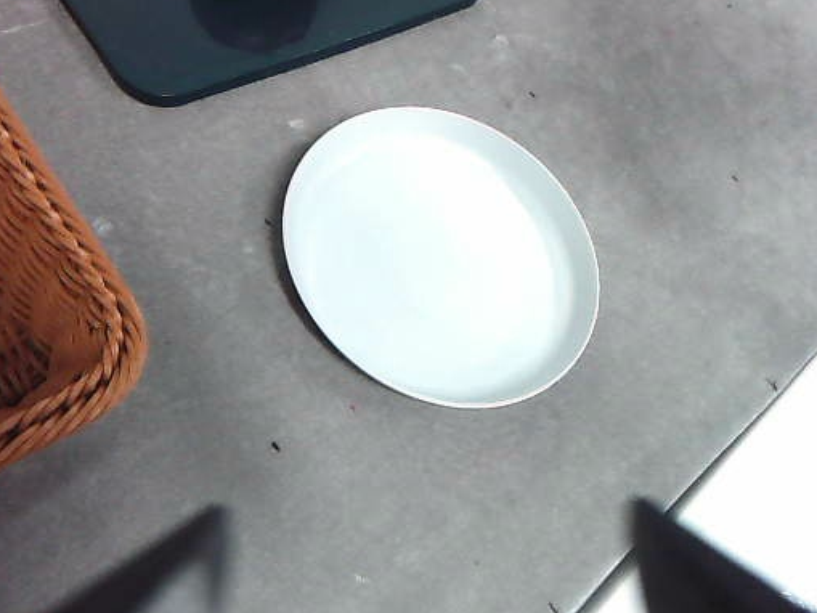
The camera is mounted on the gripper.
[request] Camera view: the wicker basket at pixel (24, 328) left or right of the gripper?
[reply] left
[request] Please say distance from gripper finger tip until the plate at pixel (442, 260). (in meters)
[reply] 0.304 meters
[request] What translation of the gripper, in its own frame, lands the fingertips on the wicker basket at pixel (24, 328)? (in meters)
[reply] left by 0.176 meters, down by 0.032 meters, forward by 0.193 meters
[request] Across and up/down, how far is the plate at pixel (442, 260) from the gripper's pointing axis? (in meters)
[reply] right by 0.005 meters, down by 0.029 meters
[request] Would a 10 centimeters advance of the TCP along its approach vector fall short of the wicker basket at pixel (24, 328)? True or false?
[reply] true
